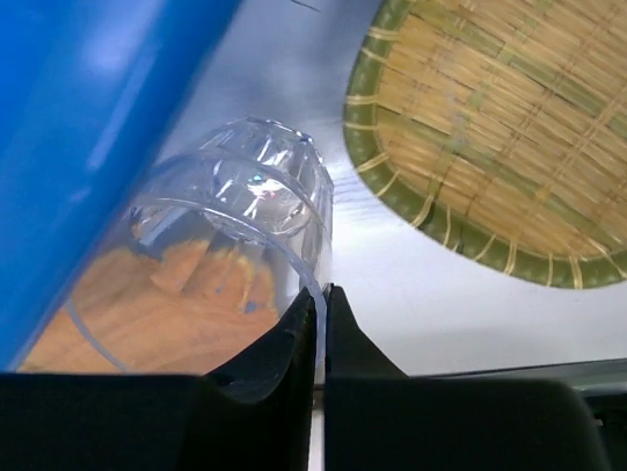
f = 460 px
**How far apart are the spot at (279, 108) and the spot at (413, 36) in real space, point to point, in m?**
0.078 m

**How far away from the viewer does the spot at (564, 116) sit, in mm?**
199 mm

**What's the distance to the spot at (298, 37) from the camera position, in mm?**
210 mm

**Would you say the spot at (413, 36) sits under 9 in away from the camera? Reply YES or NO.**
YES

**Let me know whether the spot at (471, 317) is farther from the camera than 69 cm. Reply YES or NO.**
NO

